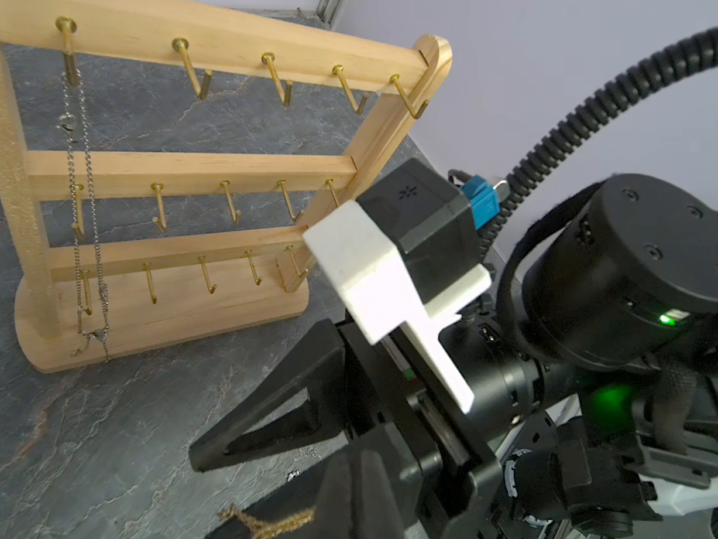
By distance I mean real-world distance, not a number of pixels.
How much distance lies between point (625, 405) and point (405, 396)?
106 mm

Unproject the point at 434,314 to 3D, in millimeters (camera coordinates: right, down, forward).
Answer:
(26, 14, 137)

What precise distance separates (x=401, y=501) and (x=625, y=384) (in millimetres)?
118

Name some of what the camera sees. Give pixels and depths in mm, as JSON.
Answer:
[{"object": "jewelry display stand", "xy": [172, 175], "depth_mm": 228}]

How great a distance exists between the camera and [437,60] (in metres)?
0.232

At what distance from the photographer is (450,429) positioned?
0.503ft

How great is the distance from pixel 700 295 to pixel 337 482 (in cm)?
12.0

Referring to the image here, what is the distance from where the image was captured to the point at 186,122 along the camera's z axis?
1.575ft

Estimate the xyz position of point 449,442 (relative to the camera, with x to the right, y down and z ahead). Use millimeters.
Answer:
(33, 59, 150)

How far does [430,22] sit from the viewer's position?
0.673 m

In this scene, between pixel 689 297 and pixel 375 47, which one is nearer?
pixel 689 297

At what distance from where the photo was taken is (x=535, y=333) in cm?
16.6

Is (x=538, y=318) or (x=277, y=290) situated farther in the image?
(x=277, y=290)

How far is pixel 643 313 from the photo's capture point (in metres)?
0.134

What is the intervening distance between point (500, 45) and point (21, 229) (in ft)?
2.138

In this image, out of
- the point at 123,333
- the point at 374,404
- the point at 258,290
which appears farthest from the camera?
the point at 258,290

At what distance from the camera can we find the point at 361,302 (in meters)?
0.111

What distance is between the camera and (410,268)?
11.9 cm
